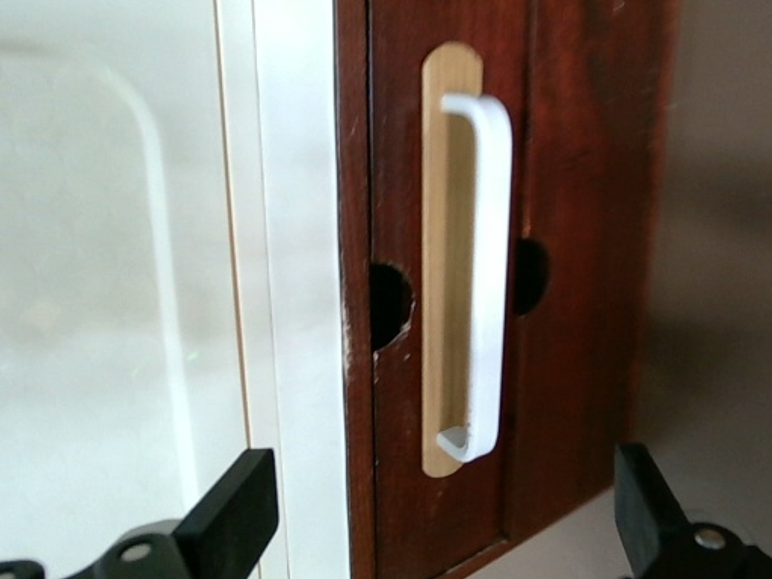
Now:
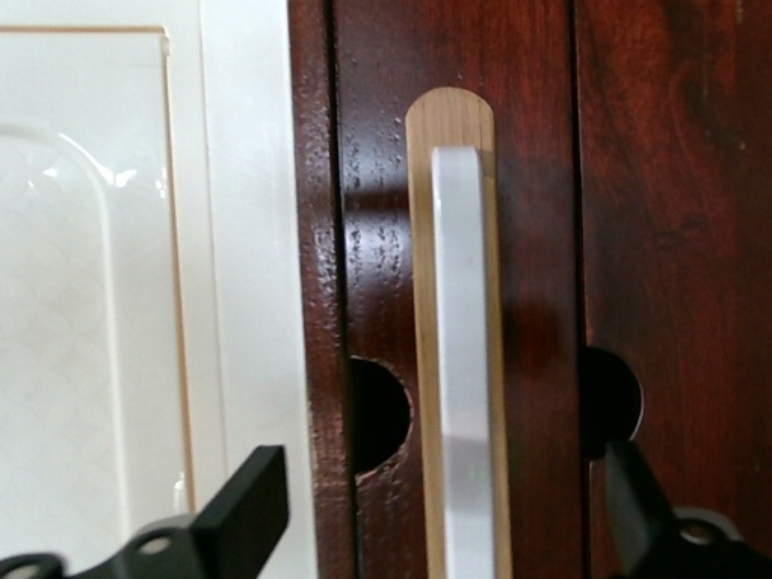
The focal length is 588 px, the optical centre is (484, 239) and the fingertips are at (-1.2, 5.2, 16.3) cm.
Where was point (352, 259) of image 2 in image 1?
[377, 181]
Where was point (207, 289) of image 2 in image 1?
[258, 214]
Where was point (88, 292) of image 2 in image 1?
[132, 225]
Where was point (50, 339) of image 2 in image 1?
[90, 272]
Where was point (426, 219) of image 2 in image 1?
[438, 150]
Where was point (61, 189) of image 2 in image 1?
[99, 115]
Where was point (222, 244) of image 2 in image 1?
[272, 172]
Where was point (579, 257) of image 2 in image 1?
[521, 176]
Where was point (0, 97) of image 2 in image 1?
[16, 6]
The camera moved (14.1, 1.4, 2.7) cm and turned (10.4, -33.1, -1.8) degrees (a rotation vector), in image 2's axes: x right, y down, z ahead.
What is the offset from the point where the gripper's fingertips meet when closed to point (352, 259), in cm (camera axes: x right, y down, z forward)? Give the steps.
Match in image 1: (377, 181)
Lens distortion: small
Corrected for the turn = (377, 181) rotated by (-10.4, 33.1, 1.8) degrees = (732, 293)
Shift in x = 732 - 352 = 380 px
Pixels from centre = 732 - 484 = 248 px
Depth = (focal length * move right - pixels from centre * move ahead) / shift = (588 * 14.1 - 248 * 2.7) / 380 = (8290.8 - 669.6) / 380 = 7621.2 / 380 = 20.1 cm
Right of the camera = (x - centre x) * depth / focal length = (352 - 484) * 20.1 / 588 = -4.5 cm
Down from the camera = (y - centre y) * depth / focal length = (259 - 239) * 20.1 / 588 = 0.7 cm
Offset = (right, down, depth) - fingertips = (-4.5, 0.7, 20.1) - (-1.2, 5.2, 16.3) = (-3.3, -4.5, 3.8) cm
Would the fingertips close on that exact spot? no
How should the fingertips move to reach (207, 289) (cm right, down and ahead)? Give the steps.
Match in image 1: (258, 214)
Lens distortion: small
Corrected for the turn = (258, 214) rotated by (-10.4, 33.1, 1.8) degrees = (609, 322)
Shift in x = 609 - 207 = 402 px
Pixels from centre = 609 - 484 = 125 px
Depth = (focal length * move right - pixels from centre * move ahead) / shift = (588 * 14.1 - 125 * 2.7) / 402 = (8290.8 - 337.5) / 402 = 7953.3 / 402 = 19.8 cm
Right of the camera = (x - centre x) * depth / focal length = (207 - 484) * 19.8 / 588 = -9.3 cm
Down from the camera = (y - centre y) * depth / focal length = (289 - 239) * 19.8 / 588 = 1.7 cm
Offset = (right, down, depth) - fingertips = (-9.3, 1.7, 19.8) - (-1.2, 5.2, 16.3) = (-8.1, -3.5, 3.5) cm
Would the fingertips close on that exact spot? no
